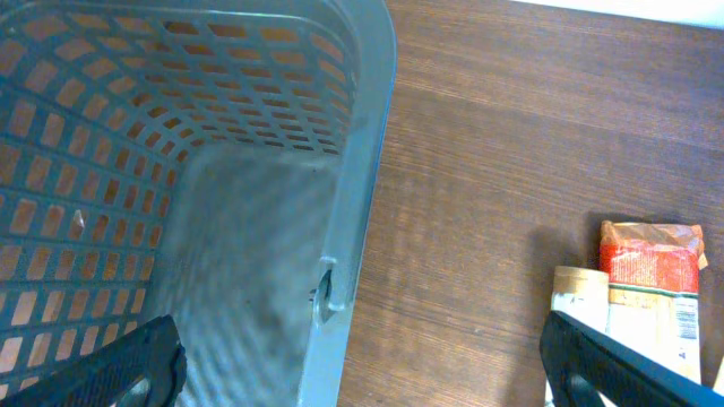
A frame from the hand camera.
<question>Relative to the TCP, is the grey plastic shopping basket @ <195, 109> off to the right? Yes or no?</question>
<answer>No.</answer>
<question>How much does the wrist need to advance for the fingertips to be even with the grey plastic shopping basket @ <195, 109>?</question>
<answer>Approx. 29.6 centimeters.</answer>
